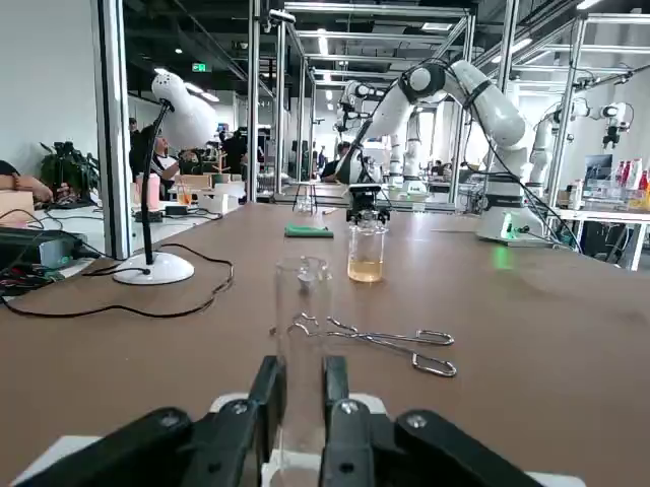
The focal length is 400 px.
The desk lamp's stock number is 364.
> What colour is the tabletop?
Brown
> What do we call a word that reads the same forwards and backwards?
It is called a palindrome.
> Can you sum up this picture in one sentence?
Black gripper jaws hold a clear tube over a brown table with metal tongs, a small jar and a desk lamp, while a white robot arm reaches in from the far side of a busy lab.
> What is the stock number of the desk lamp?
364
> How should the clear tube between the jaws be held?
Gently and upright, without squeezing hard
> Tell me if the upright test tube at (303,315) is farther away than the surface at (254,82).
No.
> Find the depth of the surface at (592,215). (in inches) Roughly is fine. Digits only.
99
